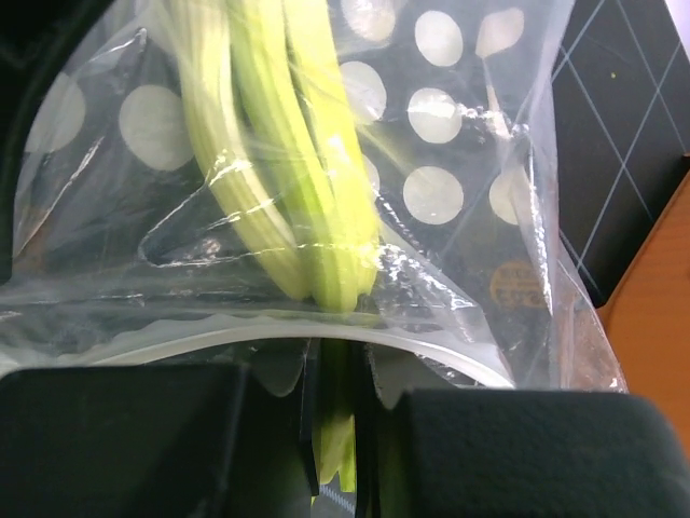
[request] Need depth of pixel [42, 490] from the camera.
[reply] It's 2.9 centimetres away.
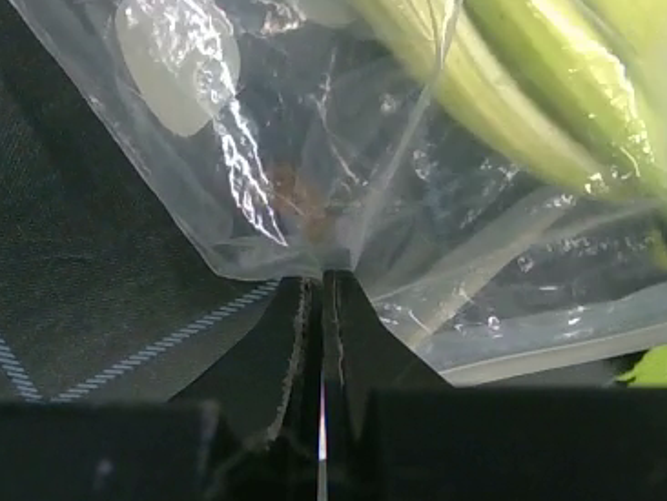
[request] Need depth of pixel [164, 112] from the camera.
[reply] It's 13.7 centimetres away.
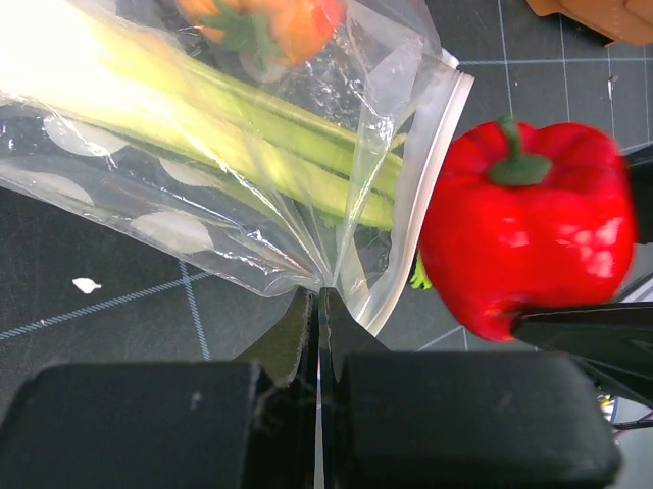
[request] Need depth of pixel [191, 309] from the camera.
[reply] It's 21.7 centimetres away.
